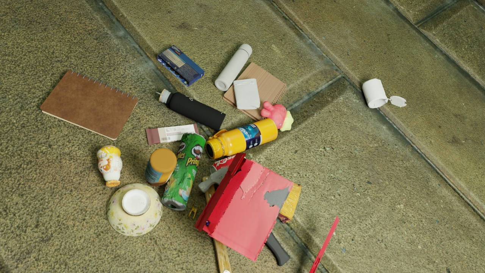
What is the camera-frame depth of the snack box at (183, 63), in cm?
120.1
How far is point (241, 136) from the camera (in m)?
1.068
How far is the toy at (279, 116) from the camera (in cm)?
119.2
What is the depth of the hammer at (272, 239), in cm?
97.6
